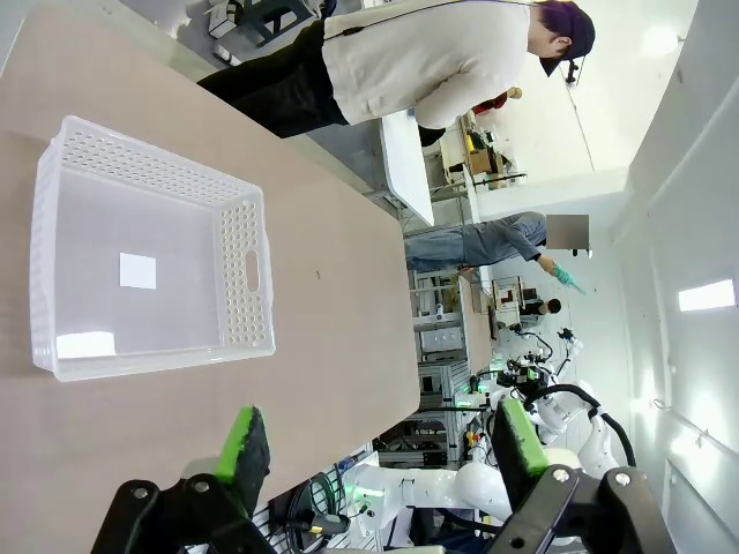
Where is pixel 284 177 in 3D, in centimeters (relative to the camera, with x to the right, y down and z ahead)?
(-14.6, -18.4, 70.4)

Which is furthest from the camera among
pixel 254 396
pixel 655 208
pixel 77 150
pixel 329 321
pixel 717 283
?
pixel 655 208

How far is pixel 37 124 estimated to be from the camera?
28.8 centimetres

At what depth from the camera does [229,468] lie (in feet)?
0.344

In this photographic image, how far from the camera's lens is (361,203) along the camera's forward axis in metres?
1.015

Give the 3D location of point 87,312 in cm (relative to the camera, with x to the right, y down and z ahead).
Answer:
(-26.8, 2.8, 33.6)

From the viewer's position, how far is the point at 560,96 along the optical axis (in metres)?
3.687

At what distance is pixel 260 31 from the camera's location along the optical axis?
1.656 meters

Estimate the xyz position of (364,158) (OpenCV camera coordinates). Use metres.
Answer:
(-0.035, -1.001, 3.282)

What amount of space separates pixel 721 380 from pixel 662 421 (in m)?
1.253

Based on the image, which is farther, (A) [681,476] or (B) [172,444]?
(A) [681,476]

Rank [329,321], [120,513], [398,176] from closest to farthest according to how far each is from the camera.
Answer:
[120,513] < [329,321] < [398,176]

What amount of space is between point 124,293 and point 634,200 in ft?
14.130

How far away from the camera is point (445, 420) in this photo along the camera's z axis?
267.5 cm

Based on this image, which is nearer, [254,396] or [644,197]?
[254,396]

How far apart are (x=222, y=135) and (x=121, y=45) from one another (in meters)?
0.207

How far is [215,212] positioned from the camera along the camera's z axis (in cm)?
52.6

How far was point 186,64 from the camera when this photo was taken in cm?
157.9

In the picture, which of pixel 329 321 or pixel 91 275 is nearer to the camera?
pixel 91 275

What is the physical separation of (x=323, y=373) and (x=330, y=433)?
0.110 m

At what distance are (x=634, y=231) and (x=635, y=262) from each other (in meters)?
0.327

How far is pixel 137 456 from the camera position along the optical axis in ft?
1.166

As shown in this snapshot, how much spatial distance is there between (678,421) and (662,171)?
84.13 inches
